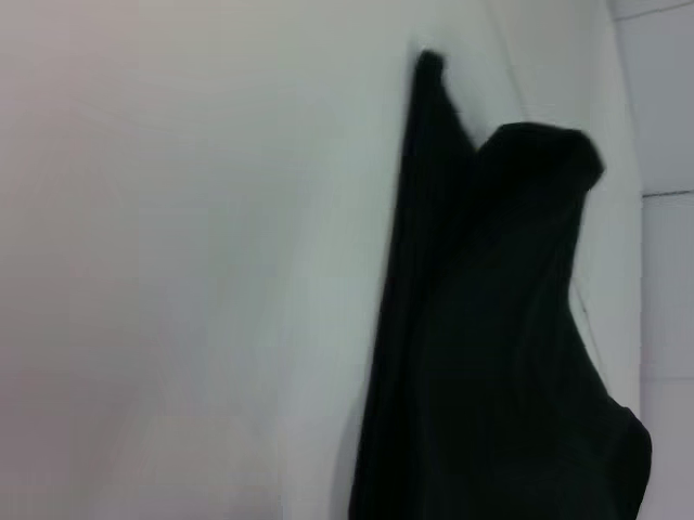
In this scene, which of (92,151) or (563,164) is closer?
(92,151)

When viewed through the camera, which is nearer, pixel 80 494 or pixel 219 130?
pixel 80 494

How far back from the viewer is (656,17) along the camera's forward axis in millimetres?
981

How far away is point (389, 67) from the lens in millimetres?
276

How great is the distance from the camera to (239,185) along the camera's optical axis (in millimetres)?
179

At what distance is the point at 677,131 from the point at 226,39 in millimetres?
1123

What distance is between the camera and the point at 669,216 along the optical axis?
118.9 cm

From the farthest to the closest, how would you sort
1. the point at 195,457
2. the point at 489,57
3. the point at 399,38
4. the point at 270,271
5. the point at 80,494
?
the point at 489,57, the point at 399,38, the point at 270,271, the point at 195,457, the point at 80,494

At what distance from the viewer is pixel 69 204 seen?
13.0 cm

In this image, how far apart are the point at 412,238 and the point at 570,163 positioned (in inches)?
3.70

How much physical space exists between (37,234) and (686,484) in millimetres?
1038

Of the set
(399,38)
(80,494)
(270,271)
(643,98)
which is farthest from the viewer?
(643,98)

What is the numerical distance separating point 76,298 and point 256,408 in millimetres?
65

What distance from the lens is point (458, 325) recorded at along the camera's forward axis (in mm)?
301

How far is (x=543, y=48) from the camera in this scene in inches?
21.49

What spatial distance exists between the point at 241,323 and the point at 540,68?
435mm

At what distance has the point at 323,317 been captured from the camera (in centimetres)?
21.4

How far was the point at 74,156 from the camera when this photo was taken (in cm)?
13.2

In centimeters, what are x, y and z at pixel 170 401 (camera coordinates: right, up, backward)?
(-3.8, -3.1, -15.0)

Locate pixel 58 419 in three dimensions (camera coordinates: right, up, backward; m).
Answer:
(-0.052, -0.029, -0.125)

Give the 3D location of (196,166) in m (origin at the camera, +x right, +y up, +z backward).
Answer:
(-0.035, 0.024, -0.164)

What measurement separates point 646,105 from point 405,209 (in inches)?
38.55

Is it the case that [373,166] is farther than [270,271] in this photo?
Yes
